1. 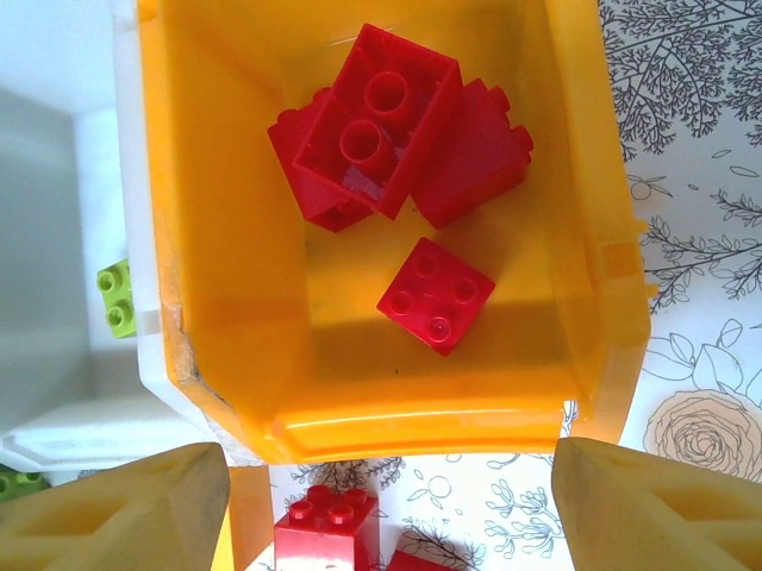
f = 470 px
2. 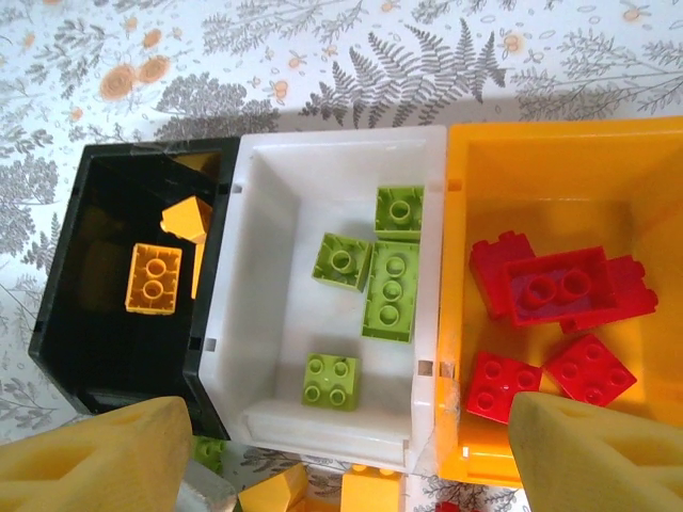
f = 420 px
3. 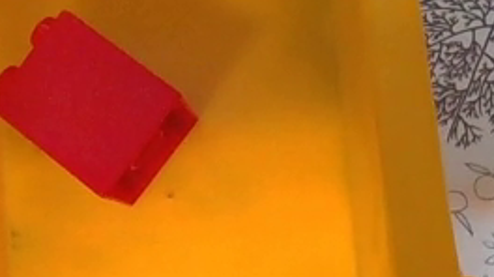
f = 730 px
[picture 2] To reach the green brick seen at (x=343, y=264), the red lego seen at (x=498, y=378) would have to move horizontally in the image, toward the left.
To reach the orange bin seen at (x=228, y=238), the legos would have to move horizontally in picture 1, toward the left.
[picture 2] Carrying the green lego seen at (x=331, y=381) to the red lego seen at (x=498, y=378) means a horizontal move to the right in the frame.
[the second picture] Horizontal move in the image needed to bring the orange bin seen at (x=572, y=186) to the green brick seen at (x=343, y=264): left.
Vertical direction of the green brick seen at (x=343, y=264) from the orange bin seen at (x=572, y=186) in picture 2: down
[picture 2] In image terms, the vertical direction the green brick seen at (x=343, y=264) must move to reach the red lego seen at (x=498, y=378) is down.
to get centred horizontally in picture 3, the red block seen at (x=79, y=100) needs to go right.
